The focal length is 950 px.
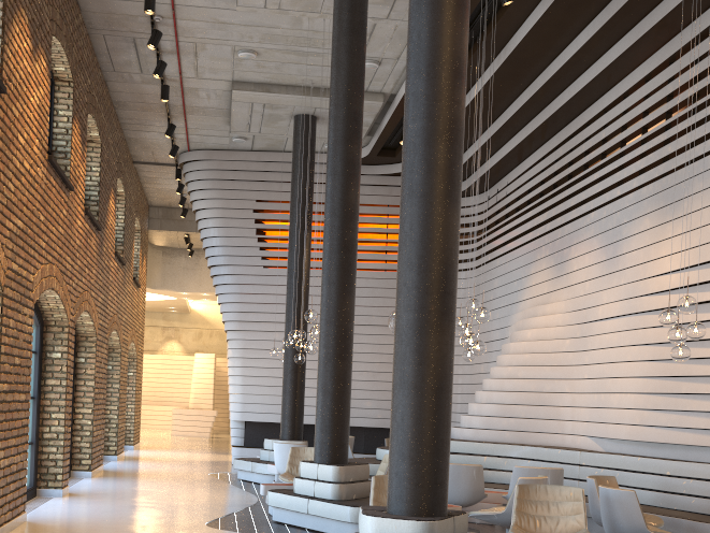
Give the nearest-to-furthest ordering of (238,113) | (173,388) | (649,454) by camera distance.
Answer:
(649,454)
(238,113)
(173,388)

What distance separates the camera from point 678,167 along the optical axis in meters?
10.2

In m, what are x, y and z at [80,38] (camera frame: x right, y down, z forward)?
(-3.49, -2.86, 12.42)

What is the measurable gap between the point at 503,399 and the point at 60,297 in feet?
20.0

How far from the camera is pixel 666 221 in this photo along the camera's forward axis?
10308 millimetres

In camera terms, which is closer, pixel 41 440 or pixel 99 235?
pixel 41 440

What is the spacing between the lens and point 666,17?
33.5 feet

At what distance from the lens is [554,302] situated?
13437 mm

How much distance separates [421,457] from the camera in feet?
18.4

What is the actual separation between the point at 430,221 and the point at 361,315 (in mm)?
12756

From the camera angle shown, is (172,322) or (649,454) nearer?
(649,454)

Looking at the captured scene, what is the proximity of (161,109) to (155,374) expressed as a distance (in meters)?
21.5

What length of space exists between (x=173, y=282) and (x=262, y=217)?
42.8ft

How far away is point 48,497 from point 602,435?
6936mm

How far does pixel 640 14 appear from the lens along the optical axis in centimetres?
1059

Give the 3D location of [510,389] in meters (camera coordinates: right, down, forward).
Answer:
(2.17, 1.71, 13.17)

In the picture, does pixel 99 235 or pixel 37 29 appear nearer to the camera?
pixel 37 29

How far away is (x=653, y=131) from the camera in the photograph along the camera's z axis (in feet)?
35.9

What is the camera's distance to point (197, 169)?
18.8 m

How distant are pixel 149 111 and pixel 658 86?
8.73 meters

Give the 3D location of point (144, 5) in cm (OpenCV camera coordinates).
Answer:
(-246, -299, 1150)

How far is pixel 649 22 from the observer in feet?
34.4

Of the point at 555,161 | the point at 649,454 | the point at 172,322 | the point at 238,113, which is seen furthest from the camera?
the point at 172,322
